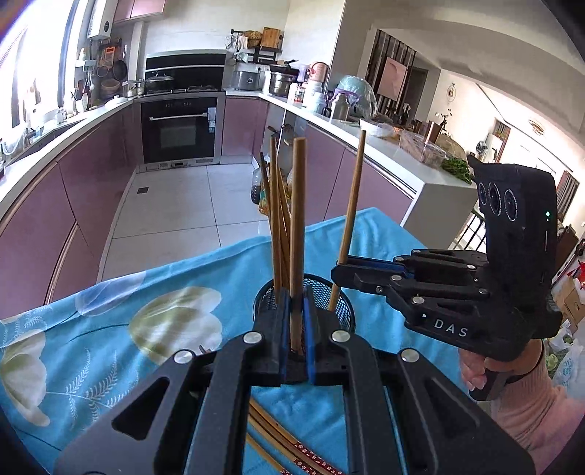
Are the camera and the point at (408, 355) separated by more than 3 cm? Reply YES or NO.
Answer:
YES
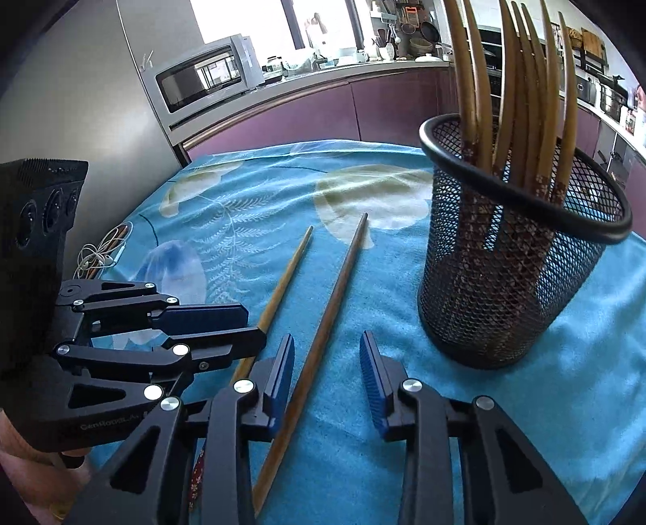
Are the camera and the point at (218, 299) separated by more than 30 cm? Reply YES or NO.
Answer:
NO
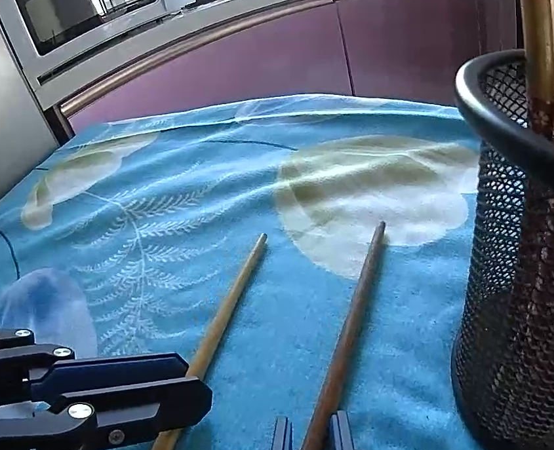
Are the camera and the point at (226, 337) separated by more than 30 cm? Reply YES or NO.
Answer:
NO
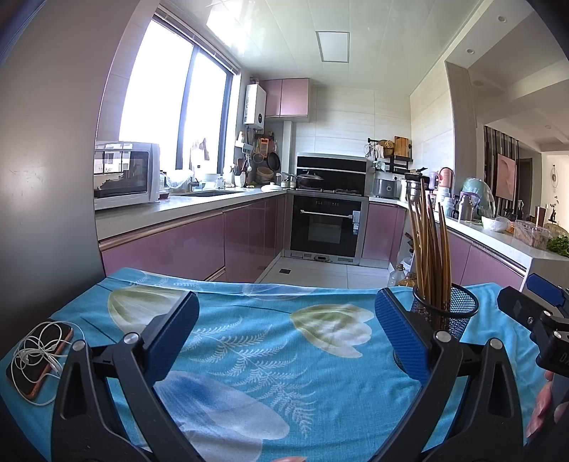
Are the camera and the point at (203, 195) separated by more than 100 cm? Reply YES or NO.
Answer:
YES
